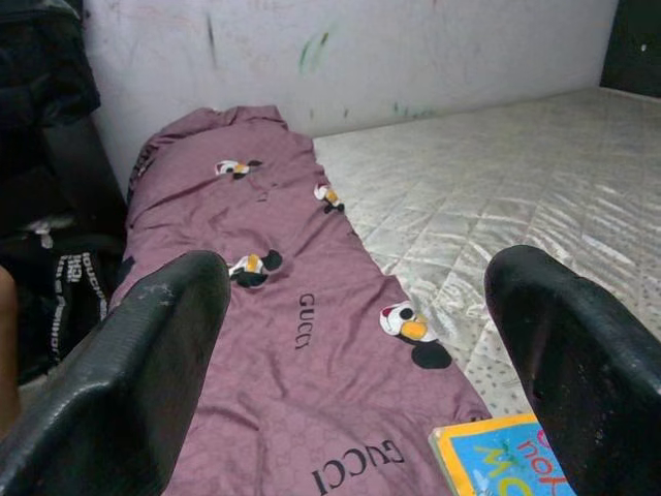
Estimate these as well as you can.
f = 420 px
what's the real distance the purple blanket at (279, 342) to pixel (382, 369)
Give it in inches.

6.0 in.

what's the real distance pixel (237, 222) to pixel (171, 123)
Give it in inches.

22.7 in.

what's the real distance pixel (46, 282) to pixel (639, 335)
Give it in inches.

49.4 in.

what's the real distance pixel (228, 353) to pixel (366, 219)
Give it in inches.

17.9 in.

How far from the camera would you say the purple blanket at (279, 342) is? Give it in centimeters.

59.6 cm.

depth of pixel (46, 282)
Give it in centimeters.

105.2 cm.

